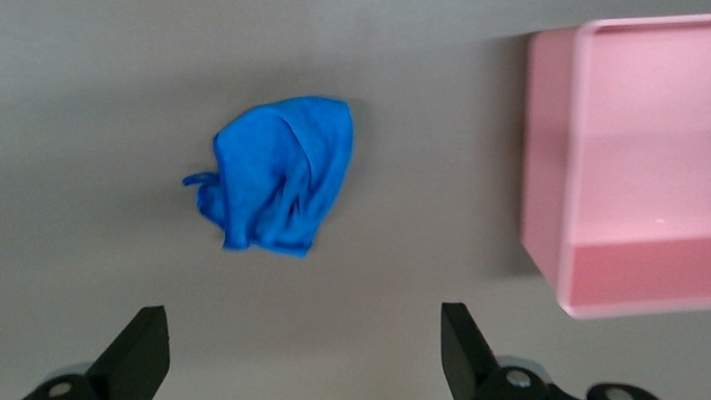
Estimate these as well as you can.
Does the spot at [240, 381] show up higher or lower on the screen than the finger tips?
The spot at [240, 381] is lower in the camera image.
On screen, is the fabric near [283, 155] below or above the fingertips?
The fabric near [283, 155] appears above the fingertips in the image.
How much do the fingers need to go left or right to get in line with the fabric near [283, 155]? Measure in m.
0.033 meters left to line up with the fabric near [283, 155].
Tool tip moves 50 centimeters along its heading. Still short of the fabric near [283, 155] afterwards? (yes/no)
No.
